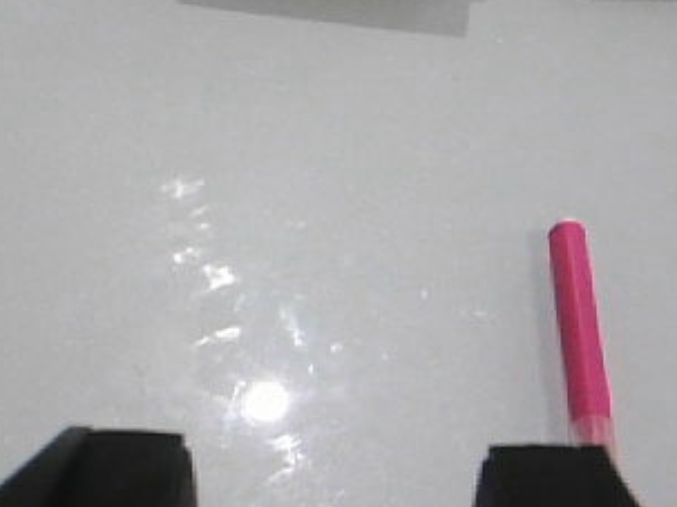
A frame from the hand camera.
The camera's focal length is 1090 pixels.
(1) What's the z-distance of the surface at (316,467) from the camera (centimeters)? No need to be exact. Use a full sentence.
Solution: From where the picture was taken, the surface at (316,467) is about 40 cm away.
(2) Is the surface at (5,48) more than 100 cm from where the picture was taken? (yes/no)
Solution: No
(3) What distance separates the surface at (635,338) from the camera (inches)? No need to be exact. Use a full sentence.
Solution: From where the picture was taken, the surface at (635,338) is about 17 in away.
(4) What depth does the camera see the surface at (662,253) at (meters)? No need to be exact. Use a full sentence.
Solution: The surface at (662,253) has a depth from the camera of 0.46 m.
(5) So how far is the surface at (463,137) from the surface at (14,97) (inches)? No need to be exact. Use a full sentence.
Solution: The estimated distance from the surface at (14,97) to the surface at (463,137) is 8 in.
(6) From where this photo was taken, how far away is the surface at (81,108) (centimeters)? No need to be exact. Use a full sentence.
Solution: From the lens, the surface at (81,108) is about 52 cm away.
